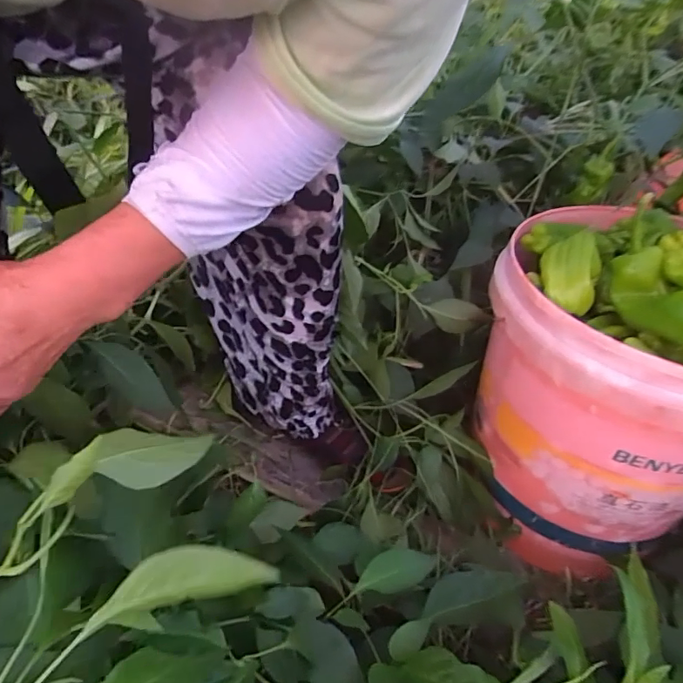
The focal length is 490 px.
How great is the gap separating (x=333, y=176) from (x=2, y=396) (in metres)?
0.276

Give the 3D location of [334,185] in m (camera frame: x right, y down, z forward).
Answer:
(-0.006, -0.128, 0.396)

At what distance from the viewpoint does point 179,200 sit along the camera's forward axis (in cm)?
29.1

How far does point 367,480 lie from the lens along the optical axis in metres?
0.625

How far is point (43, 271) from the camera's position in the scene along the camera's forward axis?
0.270 meters

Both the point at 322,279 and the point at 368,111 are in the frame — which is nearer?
the point at 368,111

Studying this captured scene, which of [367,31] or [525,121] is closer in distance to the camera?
[367,31]

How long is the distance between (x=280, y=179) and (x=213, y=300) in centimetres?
29.8

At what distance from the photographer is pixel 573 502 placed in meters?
0.526

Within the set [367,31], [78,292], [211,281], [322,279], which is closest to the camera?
[367,31]

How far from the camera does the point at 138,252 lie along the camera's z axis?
0.960 feet

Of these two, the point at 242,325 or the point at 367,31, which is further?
the point at 242,325

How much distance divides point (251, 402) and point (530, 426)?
0.361 meters

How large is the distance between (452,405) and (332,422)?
17.7 centimetres

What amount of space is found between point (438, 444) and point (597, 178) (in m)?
0.368

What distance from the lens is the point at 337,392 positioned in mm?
671

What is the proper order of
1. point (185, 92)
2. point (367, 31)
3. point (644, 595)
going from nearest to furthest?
point (367, 31) → point (644, 595) → point (185, 92)

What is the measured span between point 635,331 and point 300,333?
1.068 ft

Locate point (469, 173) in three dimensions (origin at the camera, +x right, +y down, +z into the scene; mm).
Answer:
(183, -240, 693)

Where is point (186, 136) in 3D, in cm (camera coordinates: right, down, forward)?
(-9.9, -13.1, 30.5)

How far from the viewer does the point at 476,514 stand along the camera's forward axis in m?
0.609

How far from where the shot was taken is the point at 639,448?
1.427ft

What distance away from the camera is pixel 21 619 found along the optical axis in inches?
10.47
